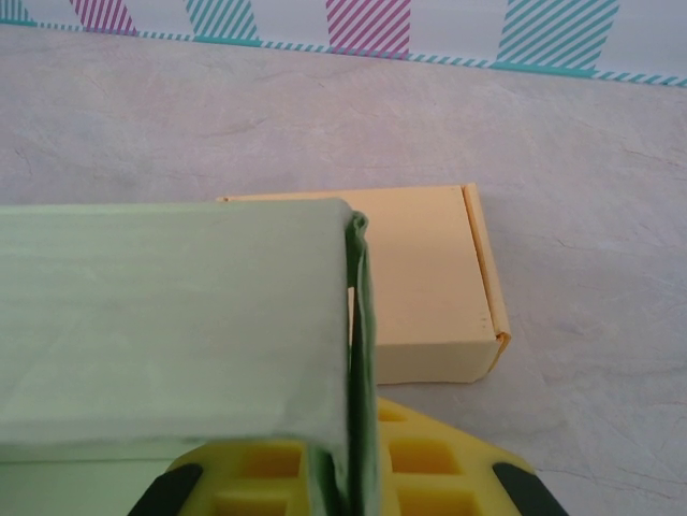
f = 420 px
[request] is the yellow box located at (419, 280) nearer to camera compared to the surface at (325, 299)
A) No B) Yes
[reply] A
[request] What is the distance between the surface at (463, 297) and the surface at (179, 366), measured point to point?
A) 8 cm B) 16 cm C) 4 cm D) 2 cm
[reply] B
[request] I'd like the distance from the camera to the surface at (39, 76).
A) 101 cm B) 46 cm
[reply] B
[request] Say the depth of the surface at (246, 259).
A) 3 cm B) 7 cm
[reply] B
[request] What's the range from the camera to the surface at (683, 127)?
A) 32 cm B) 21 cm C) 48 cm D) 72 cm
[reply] A
